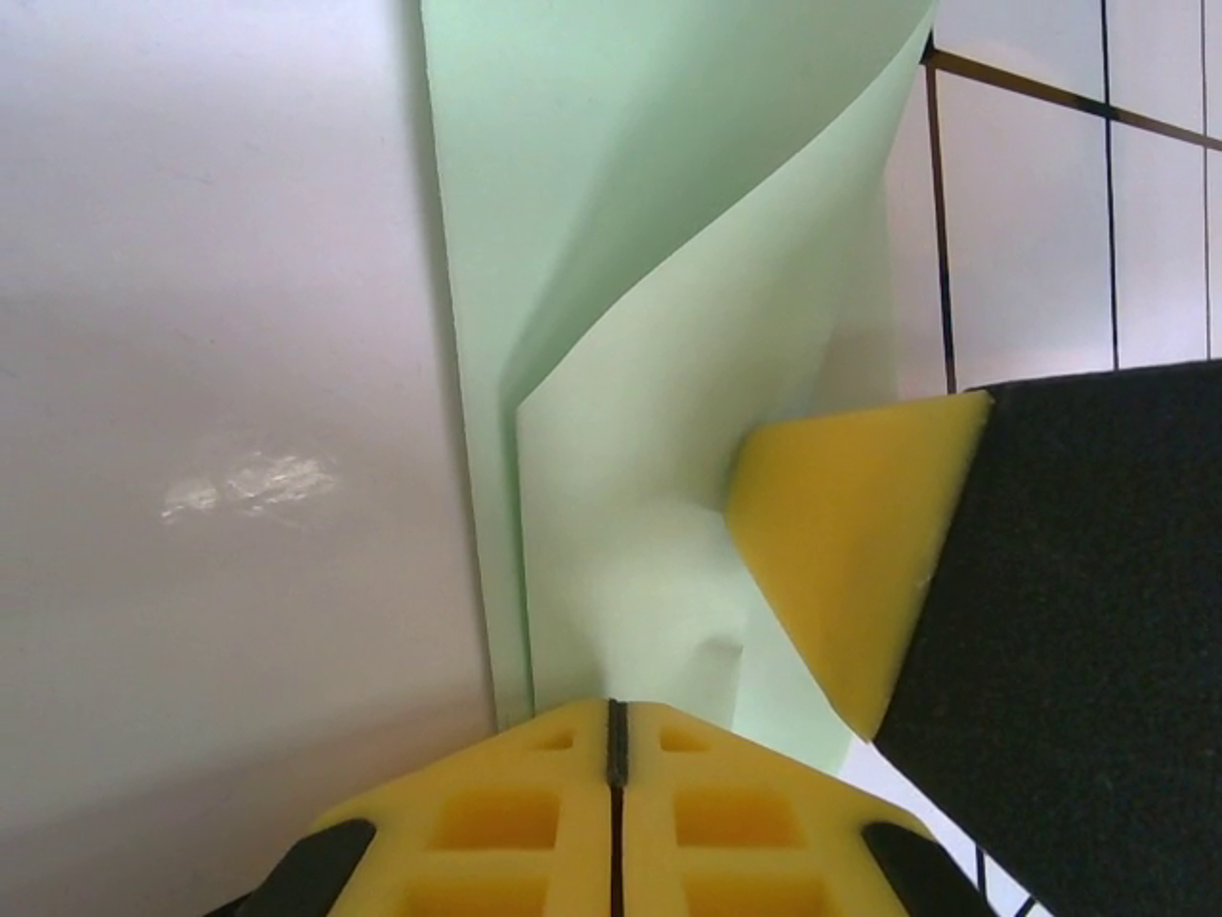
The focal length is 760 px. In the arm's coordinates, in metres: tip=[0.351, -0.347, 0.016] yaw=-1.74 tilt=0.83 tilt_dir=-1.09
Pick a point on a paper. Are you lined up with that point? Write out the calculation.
Paper: at (659, 167)
Going straight down, the gripper lands at: (618, 738)
Error right in the picture ≈ 0.010 m
Error up in the picture ≈ 0.075 m
Picture right, in the arm's axes = (cos(yaw), sin(yaw)) = (cos(-1.74), sin(-1.74)) = (-0.168, -0.986)
Picture up, in the arm's axes = (-sin(yaw), cos(yaw)) = (0.986, -0.168)
Move = error right * picture right + error up * picture up = 0.010 * (-0.168, -0.986) + 0.075 * (0.986, -0.168) = (0.072, -0.022) m
Goal = tip + move = (0.351, -0.347) + (0.072, -0.022) = (0.423, -0.369) m
Length of the move = sqrt(0.072^2 + (-0.022)^2) = 0.075 m
Lined up (within 0.02 m)? 0.075 >= 0.02, so no
